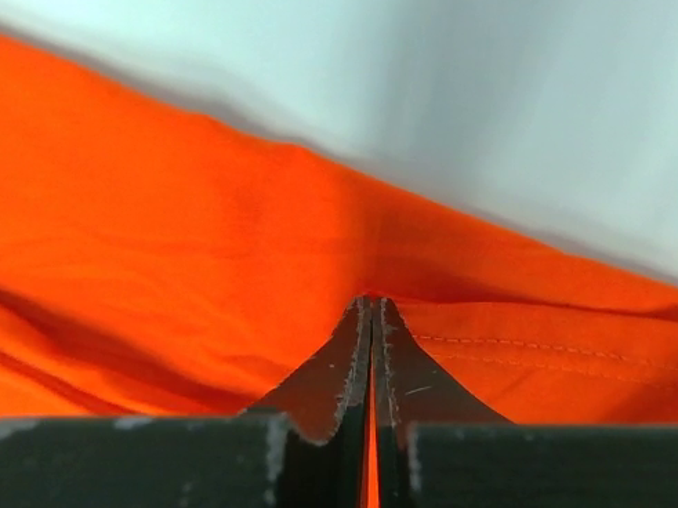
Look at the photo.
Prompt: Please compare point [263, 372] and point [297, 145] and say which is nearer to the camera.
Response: point [297, 145]

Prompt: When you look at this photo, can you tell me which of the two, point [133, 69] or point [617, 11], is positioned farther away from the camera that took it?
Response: point [133, 69]

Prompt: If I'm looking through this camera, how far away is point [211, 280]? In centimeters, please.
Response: 19.8

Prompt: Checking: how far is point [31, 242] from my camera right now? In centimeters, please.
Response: 20.8

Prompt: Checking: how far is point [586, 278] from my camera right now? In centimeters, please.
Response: 17.5

